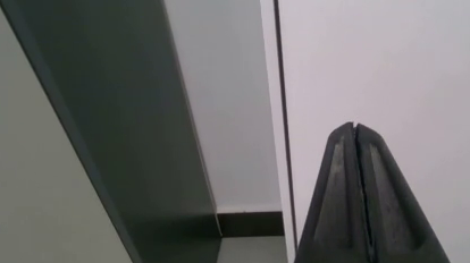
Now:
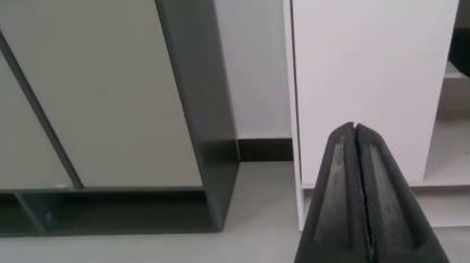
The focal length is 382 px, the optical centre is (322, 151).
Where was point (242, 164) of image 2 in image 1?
[225, 241]
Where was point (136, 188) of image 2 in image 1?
out of view
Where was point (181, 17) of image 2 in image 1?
[105, 103]
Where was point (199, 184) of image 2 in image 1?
out of view
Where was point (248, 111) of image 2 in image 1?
[229, 182]
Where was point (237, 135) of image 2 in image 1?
[217, 209]
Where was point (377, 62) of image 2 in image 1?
[419, 173]
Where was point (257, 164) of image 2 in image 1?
[243, 243]
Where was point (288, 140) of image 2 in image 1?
[283, 213]
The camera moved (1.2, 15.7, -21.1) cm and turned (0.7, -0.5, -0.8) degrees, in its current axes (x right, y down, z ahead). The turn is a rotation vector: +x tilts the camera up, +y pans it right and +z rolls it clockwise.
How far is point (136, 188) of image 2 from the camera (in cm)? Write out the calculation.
In image 1: out of view, so can't triangulate
Estimated depth ≈ 70.9 cm
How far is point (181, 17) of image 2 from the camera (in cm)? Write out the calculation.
In image 1: (105, 103)
Lens distortion: small
Corrected for the turn = (105, 103) rotated by (-0.7, 0.5, 0.8) degrees = (110, 105)
Parallax in y = 105 − 17 = 88 px
Pixels from centre = 105 − 151 = -46 px
Depth = (focal length × move down − pixels from centre × move ahead) / parallax = (382 × 15.7 − (-46) × (-21.1)) / 88 = (5997.4 − 970.6) / 88 = 5026.8 / 88 = 57.1 cm
